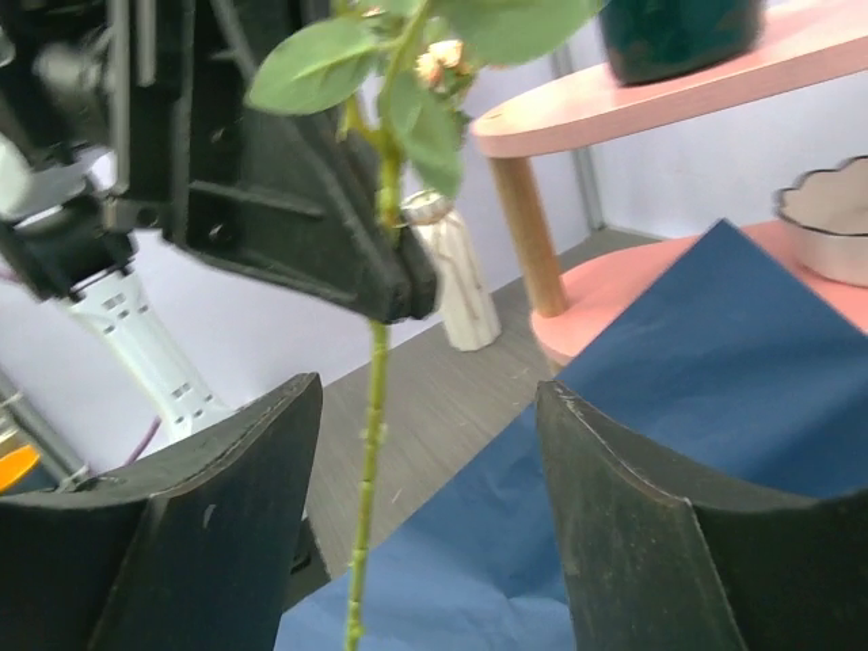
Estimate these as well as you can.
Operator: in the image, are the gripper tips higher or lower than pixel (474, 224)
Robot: The gripper tips are lower in the image.
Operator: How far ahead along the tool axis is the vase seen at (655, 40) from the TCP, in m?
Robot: The vase seen at (655, 40) is 0.215 meters ahead.
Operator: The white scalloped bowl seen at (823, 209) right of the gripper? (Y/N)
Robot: Y
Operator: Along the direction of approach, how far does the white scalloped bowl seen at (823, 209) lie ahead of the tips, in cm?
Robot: The white scalloped bowl seen at (823, 209): 24.6 centimeters.
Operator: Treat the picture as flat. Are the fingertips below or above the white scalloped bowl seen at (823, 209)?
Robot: The fingertips appear below the white scalloped bowl seen at (823, 209) in the picture.
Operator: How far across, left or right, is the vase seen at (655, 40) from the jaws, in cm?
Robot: Best guess: 11.9 centimeters right.
